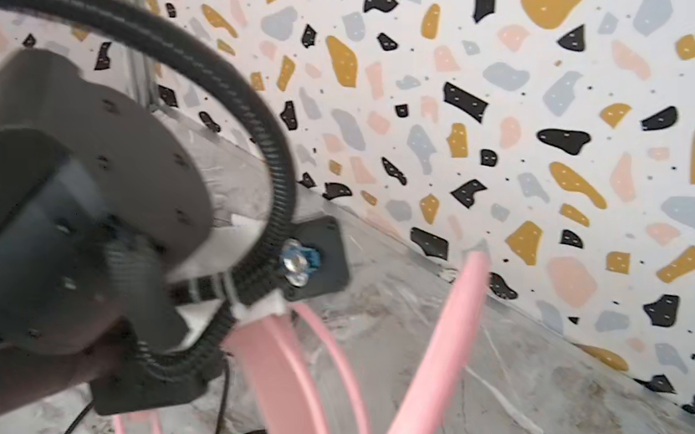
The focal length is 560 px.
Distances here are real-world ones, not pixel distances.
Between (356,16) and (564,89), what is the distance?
0.239 m

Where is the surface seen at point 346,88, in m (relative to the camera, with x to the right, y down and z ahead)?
(-0.005, -0.147, 0.710)

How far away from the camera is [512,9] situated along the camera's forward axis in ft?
1.821

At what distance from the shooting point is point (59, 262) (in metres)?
0.144

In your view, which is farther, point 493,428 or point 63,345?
point 493,428

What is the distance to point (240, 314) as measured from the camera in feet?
0.799

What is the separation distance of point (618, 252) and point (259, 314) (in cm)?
47.6

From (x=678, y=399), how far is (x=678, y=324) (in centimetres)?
9.7

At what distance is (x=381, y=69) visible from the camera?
2.193ft

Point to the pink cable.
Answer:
[423,382]

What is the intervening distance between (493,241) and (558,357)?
144mm

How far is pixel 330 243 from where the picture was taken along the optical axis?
247 mm

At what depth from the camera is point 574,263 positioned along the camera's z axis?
64.3 centimetres

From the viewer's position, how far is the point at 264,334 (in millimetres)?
273

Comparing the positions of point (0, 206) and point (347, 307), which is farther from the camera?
point (347, 307)

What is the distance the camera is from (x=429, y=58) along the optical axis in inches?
24.66

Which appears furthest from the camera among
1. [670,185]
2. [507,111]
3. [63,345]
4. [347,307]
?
[347,307]

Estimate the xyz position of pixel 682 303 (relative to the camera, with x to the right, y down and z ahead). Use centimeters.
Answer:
(33.6, 8.5, 59.1)
